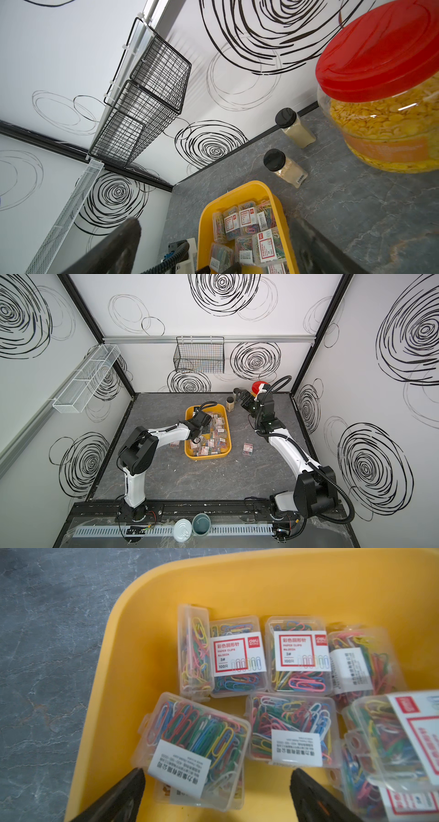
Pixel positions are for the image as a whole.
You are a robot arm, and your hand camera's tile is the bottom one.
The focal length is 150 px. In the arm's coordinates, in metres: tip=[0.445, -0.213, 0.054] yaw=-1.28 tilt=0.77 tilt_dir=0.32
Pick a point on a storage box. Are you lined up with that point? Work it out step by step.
Storage box: pixel (142, 643)
Where the gripper would land, going straight down: (218, 773)
Offset right in the picture ≈ -0.059 m
Offset up in the picture ≈ 0.086 m
Picture right, in the arm's axes = (cos(yaw), sin(yaw)) = (cos(-1.28), sin(-1.28)) = (0.287, -0.958)
Picture up, in the arm's axes = (-sin(yaw), cos(yaw)) = (0.958, 0.287)
Move = offset right × picture right + offset up × picture up = -0.059 × (0.287, -0.958) + 0.086 × (0.958, 0.287) = (0.065, 0.081) m
Target = tip + move = (0.445, -0.213) + (0.065, 0.081) = (0.510, -0.132) m
Length of the move = √(0.065² + 0.081²) = 0.104 m
Lined up (within 0.02 m)? 0.104 ≥ 0.02, so no
